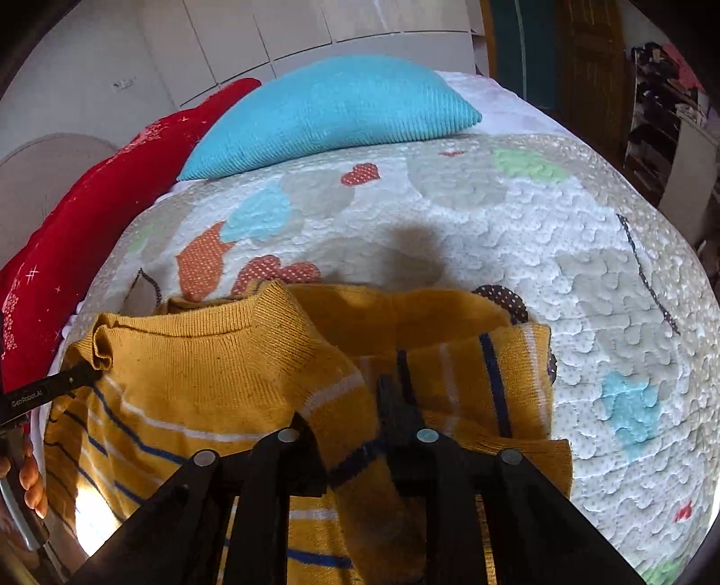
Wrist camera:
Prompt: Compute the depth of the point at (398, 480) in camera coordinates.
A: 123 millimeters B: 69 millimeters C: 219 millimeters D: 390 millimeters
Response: B

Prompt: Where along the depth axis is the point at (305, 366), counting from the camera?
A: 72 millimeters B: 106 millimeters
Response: B

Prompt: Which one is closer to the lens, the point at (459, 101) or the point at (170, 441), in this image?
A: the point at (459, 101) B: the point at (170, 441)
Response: B

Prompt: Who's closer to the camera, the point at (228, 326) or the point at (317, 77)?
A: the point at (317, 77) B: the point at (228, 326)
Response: B

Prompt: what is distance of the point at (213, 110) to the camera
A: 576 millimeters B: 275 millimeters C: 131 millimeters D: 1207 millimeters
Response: A

